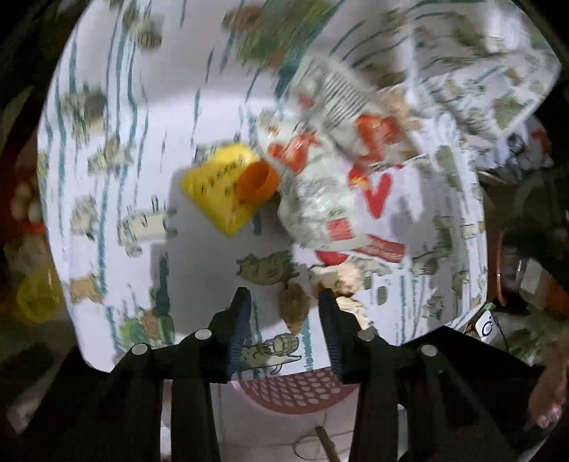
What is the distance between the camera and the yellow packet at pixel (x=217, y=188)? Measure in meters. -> Approximately 0.151 m
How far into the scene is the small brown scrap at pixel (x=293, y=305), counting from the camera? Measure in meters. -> Approximately 0.161 m
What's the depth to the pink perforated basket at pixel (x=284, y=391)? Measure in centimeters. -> Approximately 32.0 cm
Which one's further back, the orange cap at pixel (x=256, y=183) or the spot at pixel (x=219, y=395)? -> The spot at pixel (x=219, y=395)
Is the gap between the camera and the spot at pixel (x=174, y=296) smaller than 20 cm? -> Yep
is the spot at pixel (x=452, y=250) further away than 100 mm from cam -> Yep
